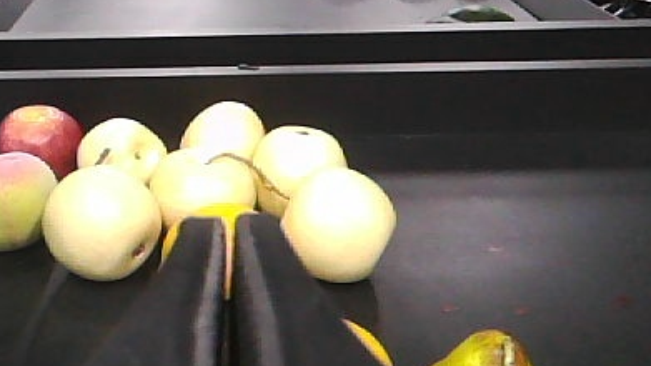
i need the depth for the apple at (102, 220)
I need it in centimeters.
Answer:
approximately 58.1 cm
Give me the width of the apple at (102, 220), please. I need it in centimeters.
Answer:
approximately 8.4 cm
